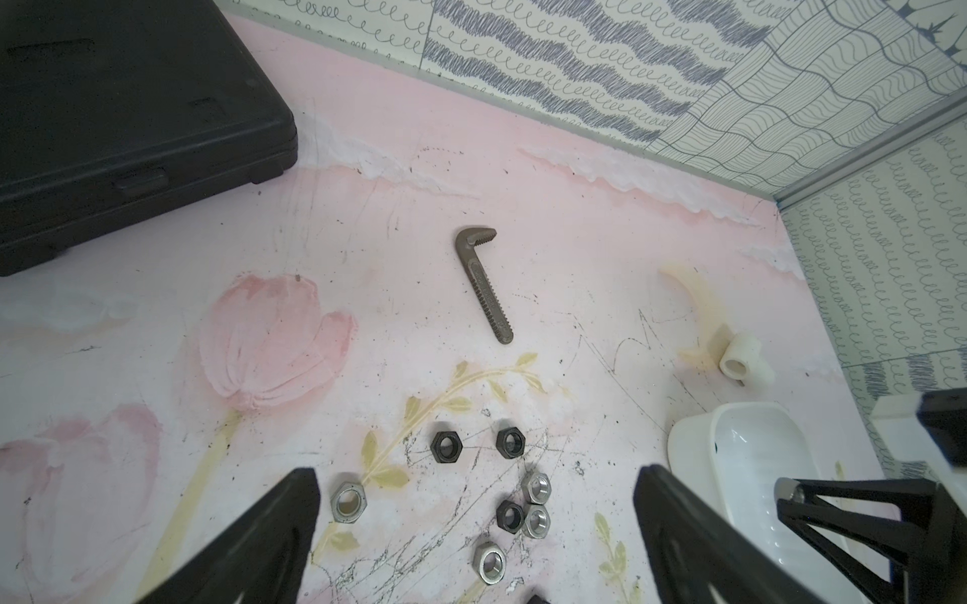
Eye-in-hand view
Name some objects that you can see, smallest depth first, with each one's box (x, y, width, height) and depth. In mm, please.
black hex nut: [496, 500, 28, 34], 319 mm
black hex nut: [496, 427, 29, 32], 345 mm
white plastic container: [668, 402, 197, 202], 446 mm

